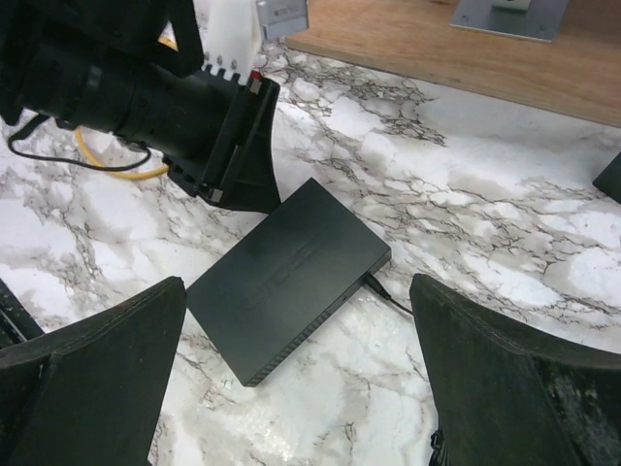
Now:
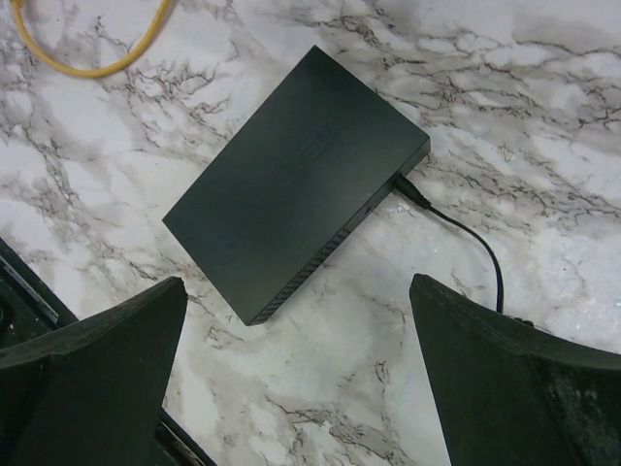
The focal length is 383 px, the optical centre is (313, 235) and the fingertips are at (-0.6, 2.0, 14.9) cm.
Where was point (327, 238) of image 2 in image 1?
[313, 318]
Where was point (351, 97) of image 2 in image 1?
[336, 216]
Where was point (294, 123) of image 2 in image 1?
[293, 231]
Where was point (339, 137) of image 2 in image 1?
[325, 243]
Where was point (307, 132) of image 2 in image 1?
[302, 238]
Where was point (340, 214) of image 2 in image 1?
[324, 299]
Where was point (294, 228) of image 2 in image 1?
[288, 308]
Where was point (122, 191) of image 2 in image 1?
[143, 270]
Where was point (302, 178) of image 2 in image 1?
[296, 271]
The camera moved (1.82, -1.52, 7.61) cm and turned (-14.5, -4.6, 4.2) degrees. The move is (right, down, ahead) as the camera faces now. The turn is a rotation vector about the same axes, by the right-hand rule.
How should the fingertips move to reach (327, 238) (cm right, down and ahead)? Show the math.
Same point in image 1: (313, 318)
Lens distortion: small
With the camera's turn undone = (313, 318) rotated by (14.5, 4.6, -4.2) degrees = (346, 219)
Disparity in x = 346 - 327 = 19 px
Pixels from centre = 346 - 313 = 33 px
Depth = (focal length · move right - pixels from centre · move ahead) / disparity = (383 · 1.82 - 33 · 7.61) / 19 = (697.06 - 251.13) / 19 = 445.93 / 19 = 23.5 cm
Right of the camera = (x - centre x) · depth / focal length = (327 - 313) · 23.5 / 383 = 0.9 cm
Down from the camera = (y - centre y) · depth / focal length = (238 - 235) · 23.5 / 383 = 0.2 cm
From the fingertips = (right, down, depth) - fingertips = (0.9, 0.2, 23.5) - (-0.6, 2.0, 14.9) = (1.5, -1.8, 8.6) cm
Would closing now pinch that exact spot? no
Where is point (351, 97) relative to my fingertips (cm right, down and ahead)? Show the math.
Same point in image 1: (336, 216)
Lens distortion: small
With the camera's turn undone = (336, 216) rotated by (14.5, 4.6, -4.2) degrees = (364, 112)
Disparity in y = 112 - 97 = 15 px
Pixels from centre = 112 - 235 = -123 px
Depth = (focal length · move down - pixels from centre · move ahead) / disparity = (383 · (-1.52) - (-123) · 7.61) / 15 = (-582.16 - (-936.03)) / 15 = 353.87 / 15 = 23.6 cm
Right of the camera = (x - centre x) · depth / focal length = (351 - 313) · 23.6 / 383 = 2.3 cm
Down from the camera = (y - centre y) · depth / focal length = (97 - 235) · 23.6 / 383 = -8.5 cm
From the fingertips = (right, down, depth) - fingertips = (2.3, -8.5, 23.6) - (-0.6, 2.0, 14.9) = (2.9, -10.5, 8.7) cm
Would closing now pinch that exact spot? no
